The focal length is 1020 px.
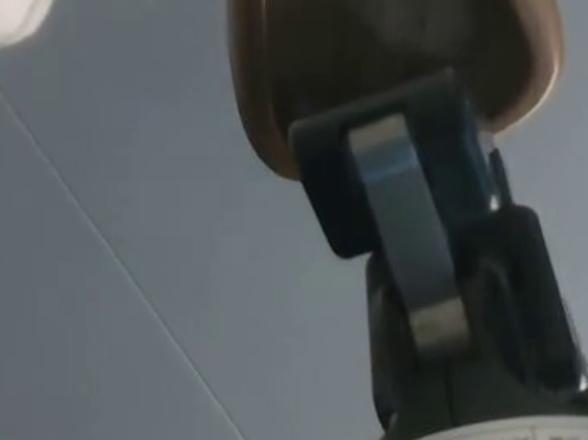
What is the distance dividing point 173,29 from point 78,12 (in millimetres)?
117

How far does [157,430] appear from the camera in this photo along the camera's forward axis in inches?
50.95

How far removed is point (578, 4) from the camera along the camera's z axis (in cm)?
108.3

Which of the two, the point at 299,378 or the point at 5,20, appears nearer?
the point at 5,20

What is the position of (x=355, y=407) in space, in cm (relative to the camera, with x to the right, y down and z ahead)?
(7.4, 22.6, 121.7)

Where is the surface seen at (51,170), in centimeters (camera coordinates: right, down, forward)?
(-30.0, -6.1, 127.4)

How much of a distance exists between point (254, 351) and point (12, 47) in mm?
470

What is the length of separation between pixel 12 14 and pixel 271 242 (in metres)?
0.672

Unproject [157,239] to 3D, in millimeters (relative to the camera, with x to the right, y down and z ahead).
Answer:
(-169, 24, 1258)

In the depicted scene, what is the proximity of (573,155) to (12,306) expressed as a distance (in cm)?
72.1

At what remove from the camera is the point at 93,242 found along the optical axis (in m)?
1.279

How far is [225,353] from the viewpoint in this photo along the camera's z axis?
4.120ft

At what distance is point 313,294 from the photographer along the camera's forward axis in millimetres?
1215

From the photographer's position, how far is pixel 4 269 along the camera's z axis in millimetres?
1315

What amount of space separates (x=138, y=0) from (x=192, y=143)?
0.569 feet

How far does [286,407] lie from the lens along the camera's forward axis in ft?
4.078

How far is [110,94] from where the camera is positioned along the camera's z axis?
123.9cm

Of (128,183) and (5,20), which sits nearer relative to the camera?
(5,20)

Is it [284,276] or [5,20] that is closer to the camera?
[5,20]

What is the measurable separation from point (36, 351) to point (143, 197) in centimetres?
25.9

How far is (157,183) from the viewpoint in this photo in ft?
4.091
